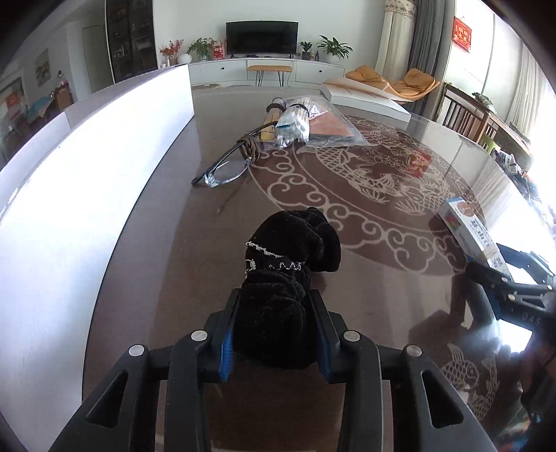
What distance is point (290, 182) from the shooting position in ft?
0.598

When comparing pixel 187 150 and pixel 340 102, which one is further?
pixel 340 102

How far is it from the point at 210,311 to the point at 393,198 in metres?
0.181

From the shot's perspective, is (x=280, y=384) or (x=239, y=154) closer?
(x=280, y=384)

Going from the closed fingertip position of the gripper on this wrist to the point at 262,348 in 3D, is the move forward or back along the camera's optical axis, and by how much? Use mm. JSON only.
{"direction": "back", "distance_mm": 45}

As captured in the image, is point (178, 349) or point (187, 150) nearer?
point (178, 349)

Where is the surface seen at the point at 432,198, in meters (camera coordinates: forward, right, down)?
(0.185, 0.179, -0.047)

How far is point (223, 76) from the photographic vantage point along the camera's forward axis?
77.99 inches

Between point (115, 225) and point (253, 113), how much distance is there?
0.847 ft

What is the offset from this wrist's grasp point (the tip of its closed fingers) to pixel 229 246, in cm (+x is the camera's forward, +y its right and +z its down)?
(1.4, -2.9, -3.0)

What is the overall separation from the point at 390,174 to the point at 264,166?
0.138 metres

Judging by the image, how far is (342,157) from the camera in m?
0.212

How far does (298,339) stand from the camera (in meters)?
0.084

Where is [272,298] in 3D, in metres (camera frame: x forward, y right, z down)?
(0.091, 0.000, 0.026)

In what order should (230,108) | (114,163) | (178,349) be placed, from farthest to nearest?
(230,108) > (114,163) > (178,349)

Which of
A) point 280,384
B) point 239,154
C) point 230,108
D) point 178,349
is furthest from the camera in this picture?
point 230,108

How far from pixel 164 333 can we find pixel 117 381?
0.063 meters

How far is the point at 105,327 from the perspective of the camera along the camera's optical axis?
4.02 inches

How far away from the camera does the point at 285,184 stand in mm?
181

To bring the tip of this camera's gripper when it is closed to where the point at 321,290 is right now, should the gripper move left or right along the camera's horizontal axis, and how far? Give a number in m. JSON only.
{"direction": "right", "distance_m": 0.030}

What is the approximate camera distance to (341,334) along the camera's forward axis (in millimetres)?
72

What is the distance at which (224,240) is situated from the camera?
147 mm

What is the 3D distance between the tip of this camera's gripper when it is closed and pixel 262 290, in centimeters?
3.9

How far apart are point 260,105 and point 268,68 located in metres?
2.201

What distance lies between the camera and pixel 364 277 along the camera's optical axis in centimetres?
12.8

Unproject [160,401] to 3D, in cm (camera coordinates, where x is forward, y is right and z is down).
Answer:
(8.1, -6.3, 9.1)

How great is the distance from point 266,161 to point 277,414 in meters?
0.206
